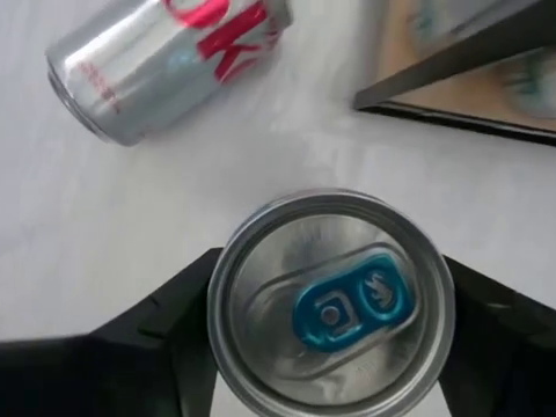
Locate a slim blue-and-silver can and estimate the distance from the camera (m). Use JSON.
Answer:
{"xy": [331, 304], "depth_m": 0.077}

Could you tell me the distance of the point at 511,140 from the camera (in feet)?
0.84

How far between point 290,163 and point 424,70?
0.385ft

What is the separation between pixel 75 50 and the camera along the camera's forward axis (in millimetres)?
175

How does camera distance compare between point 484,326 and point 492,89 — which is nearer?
point 484,326

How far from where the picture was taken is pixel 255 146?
248mm

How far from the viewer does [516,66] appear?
0.18 meters

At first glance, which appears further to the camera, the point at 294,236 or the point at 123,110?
the point at 123,110

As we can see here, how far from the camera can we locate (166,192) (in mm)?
249

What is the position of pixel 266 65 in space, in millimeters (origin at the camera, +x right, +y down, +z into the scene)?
(-7, -92, 242)

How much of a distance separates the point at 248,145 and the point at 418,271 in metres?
0.18

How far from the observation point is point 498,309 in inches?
2.86

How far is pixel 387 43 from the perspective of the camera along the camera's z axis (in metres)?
0.20

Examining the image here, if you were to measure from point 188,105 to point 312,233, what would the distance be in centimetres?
14.2

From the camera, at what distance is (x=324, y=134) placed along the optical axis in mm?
249

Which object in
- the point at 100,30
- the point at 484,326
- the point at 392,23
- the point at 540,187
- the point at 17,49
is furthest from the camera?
the point at 540,187

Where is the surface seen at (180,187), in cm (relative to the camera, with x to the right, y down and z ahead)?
(-6.5, -1.4, 24.9)
